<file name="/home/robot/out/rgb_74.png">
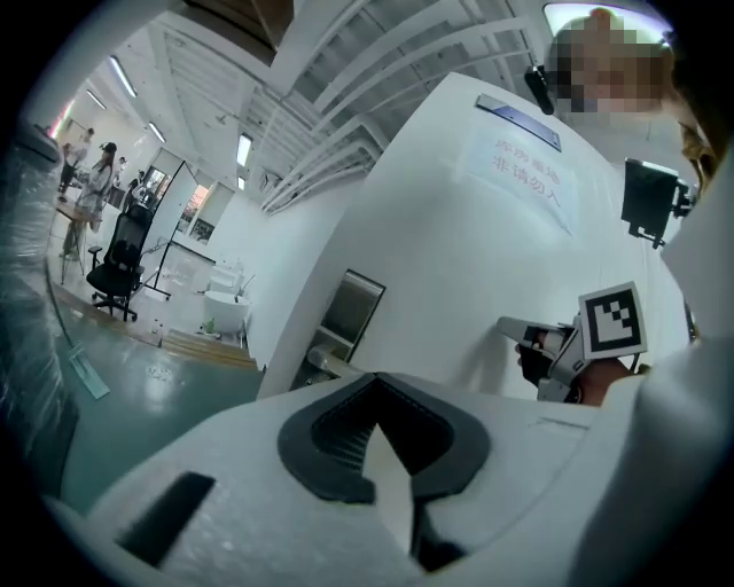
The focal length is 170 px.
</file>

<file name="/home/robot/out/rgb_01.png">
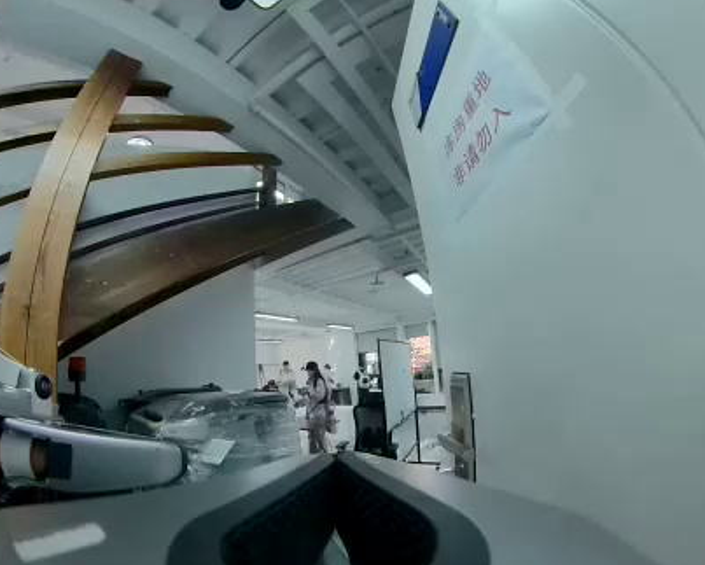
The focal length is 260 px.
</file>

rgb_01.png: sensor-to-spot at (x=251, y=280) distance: 312.6 cm.
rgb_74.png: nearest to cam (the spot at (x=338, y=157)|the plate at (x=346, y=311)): The plate at (x=346, y=311).
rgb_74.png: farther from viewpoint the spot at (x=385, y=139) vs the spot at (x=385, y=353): The spot at (x=385, y=139).
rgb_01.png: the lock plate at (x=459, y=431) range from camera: 48.1 cm.
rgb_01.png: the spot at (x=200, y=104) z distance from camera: 106.1 cm.
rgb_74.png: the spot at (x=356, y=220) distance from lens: 29.3 cm.
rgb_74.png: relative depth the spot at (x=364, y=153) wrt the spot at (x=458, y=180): 115.1 cm.
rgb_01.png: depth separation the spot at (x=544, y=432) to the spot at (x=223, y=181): 260.6 cm.
